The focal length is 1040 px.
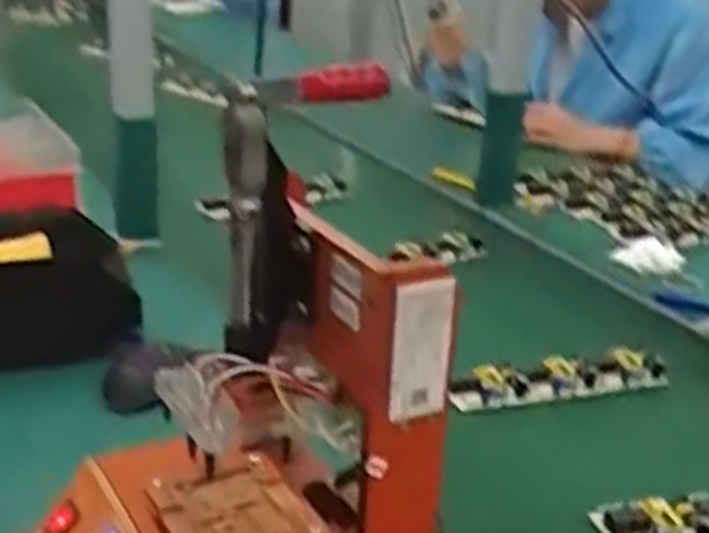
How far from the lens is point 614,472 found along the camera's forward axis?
3.468ft

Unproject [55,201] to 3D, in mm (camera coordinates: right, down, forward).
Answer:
(-327, -71, 1130)

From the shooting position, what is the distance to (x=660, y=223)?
4.947ft

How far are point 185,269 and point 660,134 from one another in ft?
3.337

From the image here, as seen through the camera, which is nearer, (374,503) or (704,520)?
(374,503)

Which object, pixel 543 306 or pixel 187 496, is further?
pixel 543 306

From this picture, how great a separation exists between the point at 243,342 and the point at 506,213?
3.291 feet

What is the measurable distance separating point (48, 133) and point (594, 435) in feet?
2.422

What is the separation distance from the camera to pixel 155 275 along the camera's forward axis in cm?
129.0

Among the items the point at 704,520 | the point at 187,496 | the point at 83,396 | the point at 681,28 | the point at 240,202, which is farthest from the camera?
the point at 681,28

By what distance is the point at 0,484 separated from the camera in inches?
36.28

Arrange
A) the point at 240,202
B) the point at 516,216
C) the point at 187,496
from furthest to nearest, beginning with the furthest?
the point at 516,216 → the point at 187,496 → the point at 240,202

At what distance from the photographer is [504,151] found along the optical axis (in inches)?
60.96

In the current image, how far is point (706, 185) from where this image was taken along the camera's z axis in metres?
1.944

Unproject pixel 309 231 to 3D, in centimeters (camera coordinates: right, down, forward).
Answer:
(-2.6, -1.9, 60.0)

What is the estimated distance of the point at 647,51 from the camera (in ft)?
6.731

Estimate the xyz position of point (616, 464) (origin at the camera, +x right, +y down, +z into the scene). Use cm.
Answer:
(26.5, 20.1, 105.9)

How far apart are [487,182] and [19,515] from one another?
0.872 metres

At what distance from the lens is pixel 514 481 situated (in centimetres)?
103.6

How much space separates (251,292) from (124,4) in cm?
80.6

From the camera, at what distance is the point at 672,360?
4.269 feet

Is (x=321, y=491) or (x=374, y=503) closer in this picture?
(x=374, y=503)

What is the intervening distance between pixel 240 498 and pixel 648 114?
147.8 cm
